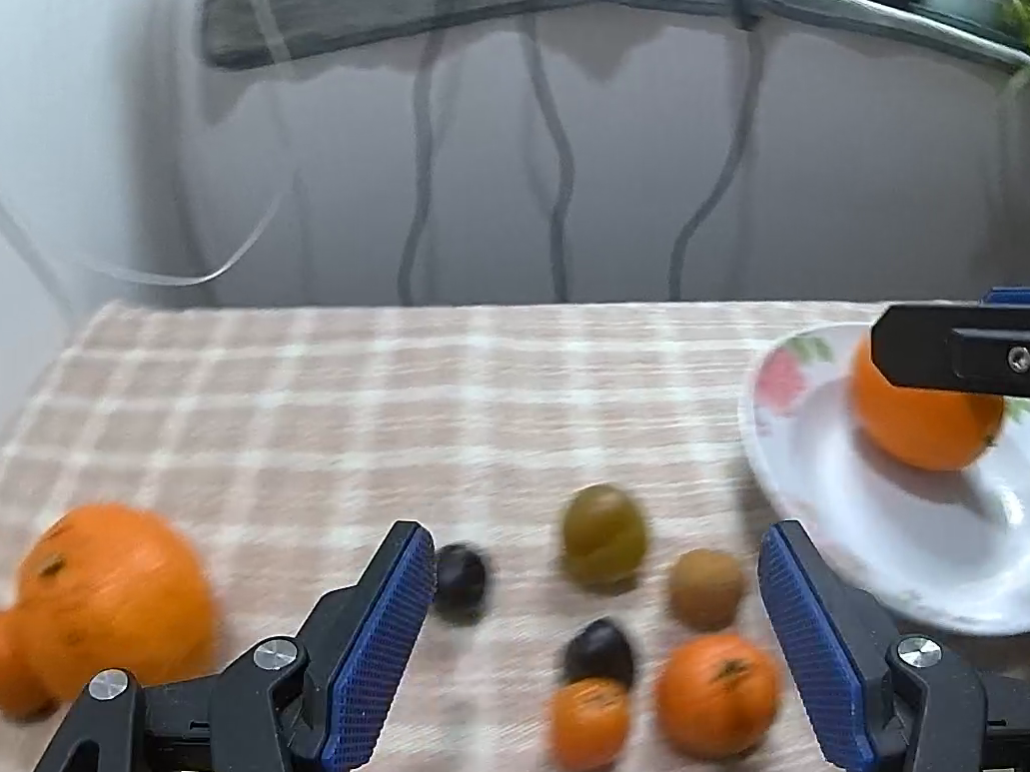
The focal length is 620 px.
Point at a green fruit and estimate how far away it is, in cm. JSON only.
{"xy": [605, 535], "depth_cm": 19.6}
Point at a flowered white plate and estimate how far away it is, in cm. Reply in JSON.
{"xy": [960, 558], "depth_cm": 21.3}
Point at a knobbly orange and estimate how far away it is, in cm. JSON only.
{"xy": [101, 613], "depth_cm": 11.7}
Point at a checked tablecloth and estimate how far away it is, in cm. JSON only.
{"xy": [371, 428], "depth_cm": 25.3}
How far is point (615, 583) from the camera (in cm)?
20.8
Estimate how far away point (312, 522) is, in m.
0.212
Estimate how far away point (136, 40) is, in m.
0.314
